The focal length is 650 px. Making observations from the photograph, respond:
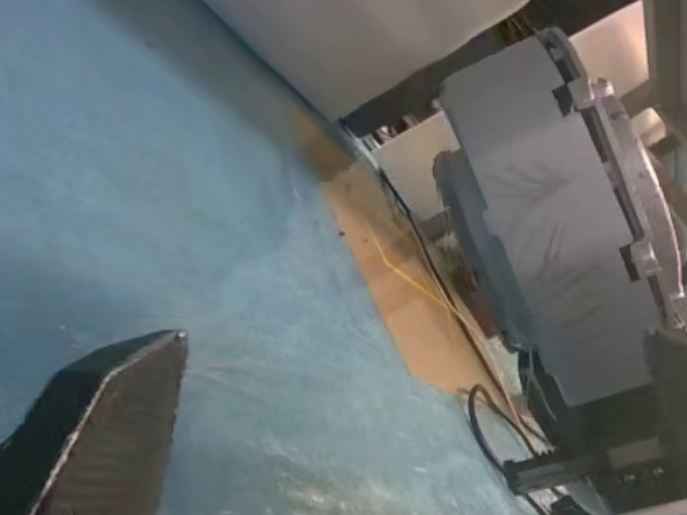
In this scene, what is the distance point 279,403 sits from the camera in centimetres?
27.6

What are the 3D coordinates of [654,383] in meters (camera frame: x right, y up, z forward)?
(0.048, -0.020, 0.100)

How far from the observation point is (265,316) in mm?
317

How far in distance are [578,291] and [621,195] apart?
20 millimetres

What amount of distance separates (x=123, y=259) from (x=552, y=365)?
164mm

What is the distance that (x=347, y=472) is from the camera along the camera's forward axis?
28.9 cm

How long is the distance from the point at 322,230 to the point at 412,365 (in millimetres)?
125

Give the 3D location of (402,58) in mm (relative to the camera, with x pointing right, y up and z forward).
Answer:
(77, 261, 877)

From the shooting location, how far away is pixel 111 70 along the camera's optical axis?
1.101 ft

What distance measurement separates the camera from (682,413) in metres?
0.091

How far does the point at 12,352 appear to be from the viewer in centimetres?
16.8

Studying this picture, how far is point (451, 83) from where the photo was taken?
0.434ft

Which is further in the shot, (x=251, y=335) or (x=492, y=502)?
(x=492, y=502)

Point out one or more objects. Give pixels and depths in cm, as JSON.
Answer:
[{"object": "plain grey wall", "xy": [555, 226], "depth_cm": 12.7}]

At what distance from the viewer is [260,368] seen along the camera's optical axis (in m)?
0.279

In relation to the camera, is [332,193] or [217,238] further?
[332,193]

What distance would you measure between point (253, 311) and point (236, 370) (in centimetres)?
5.2
